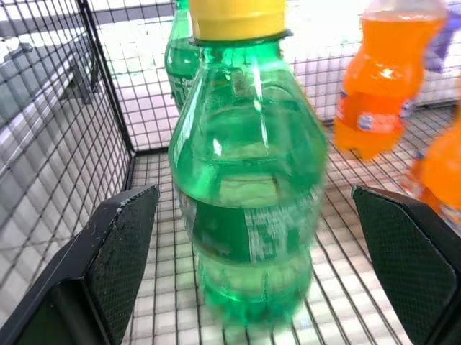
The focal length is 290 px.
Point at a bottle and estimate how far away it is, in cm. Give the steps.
Location: (383, 77)
Opposite edges: (352, 61), (419, 86)
Size in the image = sqrt((419 - 352)^2 + (86 - 61)^2) = 72 px
Physical size ≈ 6.2 cm
Depth = focal length * physical size / size in the image = 290 * 6.2 / 72 = 25.0 cm
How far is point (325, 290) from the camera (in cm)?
18.7
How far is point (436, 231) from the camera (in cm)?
6.6
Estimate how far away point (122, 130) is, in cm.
31.3
